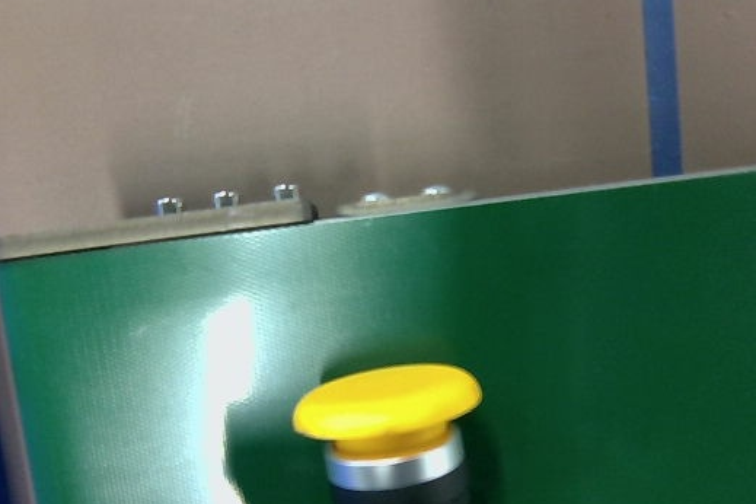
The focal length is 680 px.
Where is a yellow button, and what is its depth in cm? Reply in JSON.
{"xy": [382, 412], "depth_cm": 13.8}
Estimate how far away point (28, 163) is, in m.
0.225
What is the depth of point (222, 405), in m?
0.163
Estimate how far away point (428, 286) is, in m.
0.160
